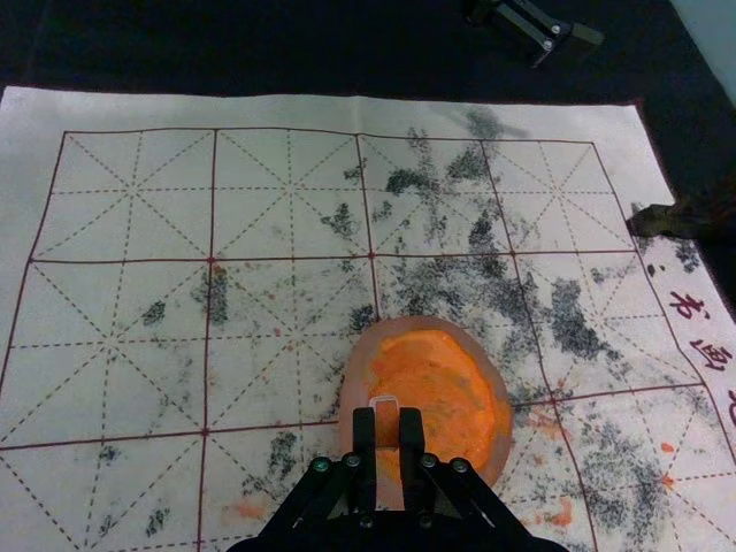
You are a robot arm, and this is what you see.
Roughly how far is the surface at (447, 344) from the surface at (148, 398) in the actual scene? (Unit: cm) Answer: 16.3
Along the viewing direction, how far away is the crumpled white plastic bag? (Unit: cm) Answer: not found
From this vantage point, how far off is the surface at (244, 300)? (Unit: cm) Answer: 26.4
Find the ink dish. Give the pixel, then the depth in cm. Answer: (357, 378), 24.2 cm
